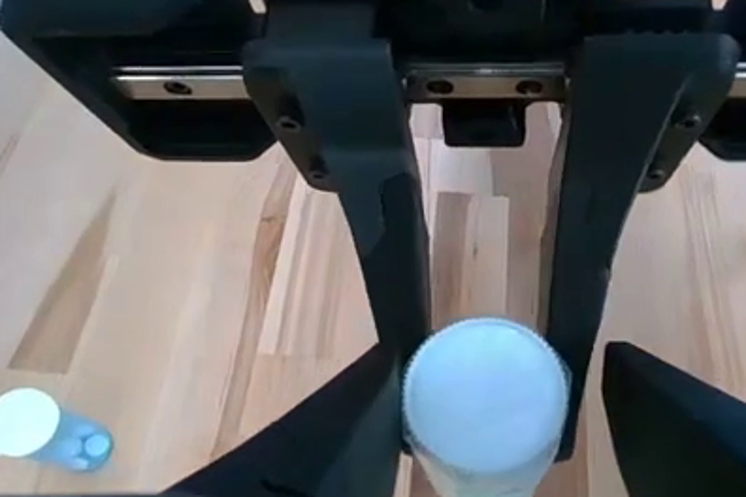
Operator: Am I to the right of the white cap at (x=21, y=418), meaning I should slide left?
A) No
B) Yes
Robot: B
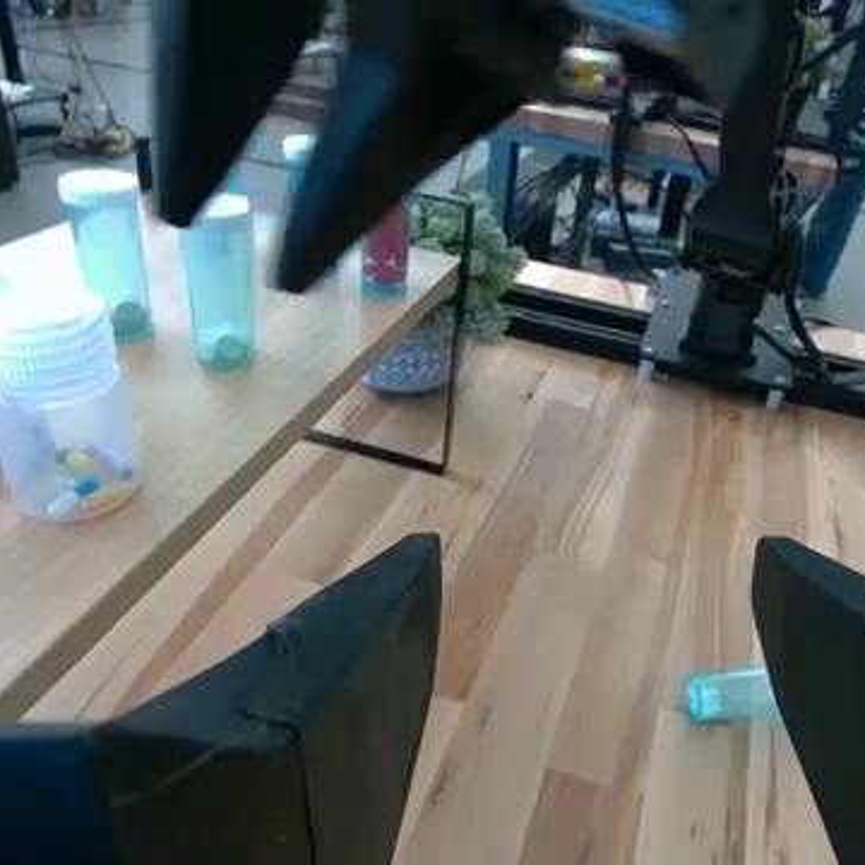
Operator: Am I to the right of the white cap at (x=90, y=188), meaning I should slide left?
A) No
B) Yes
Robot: B
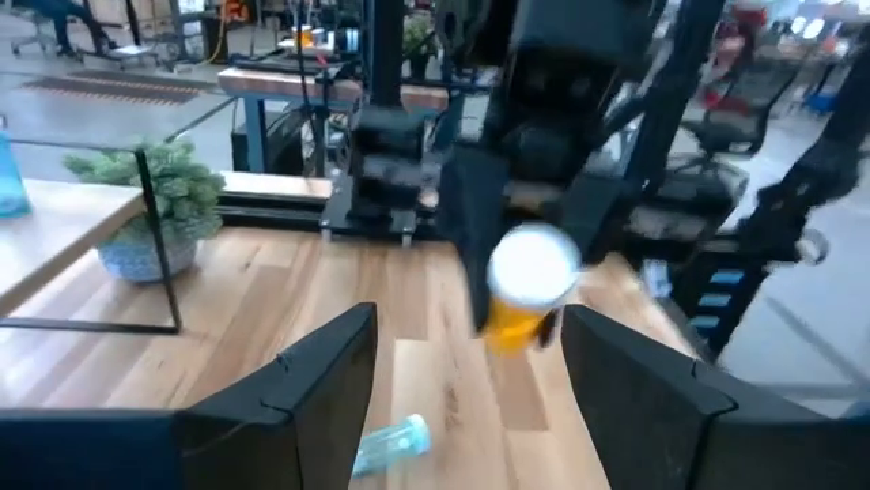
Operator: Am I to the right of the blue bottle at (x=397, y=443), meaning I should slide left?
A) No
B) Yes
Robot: B
